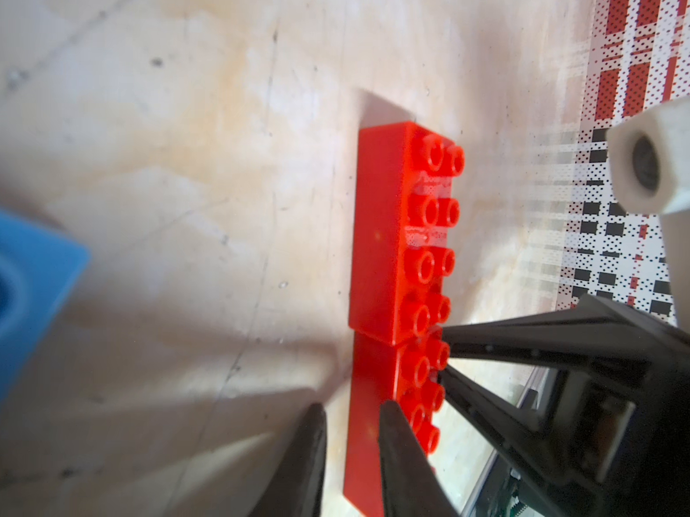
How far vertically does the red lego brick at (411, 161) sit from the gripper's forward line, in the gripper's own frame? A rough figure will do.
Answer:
71 mm up.
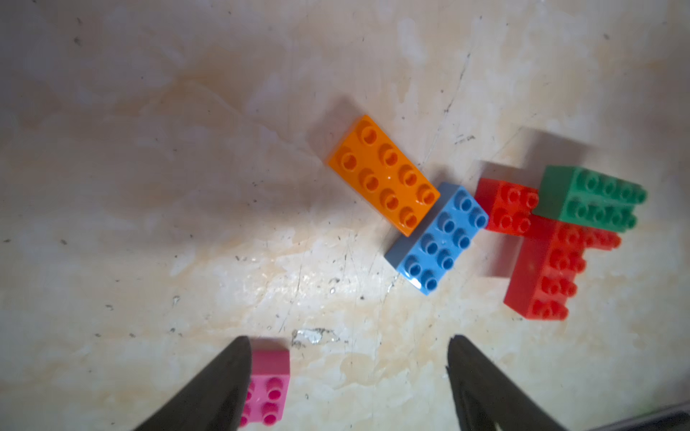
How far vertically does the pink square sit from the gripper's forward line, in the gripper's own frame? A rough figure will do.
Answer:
73 mm down.
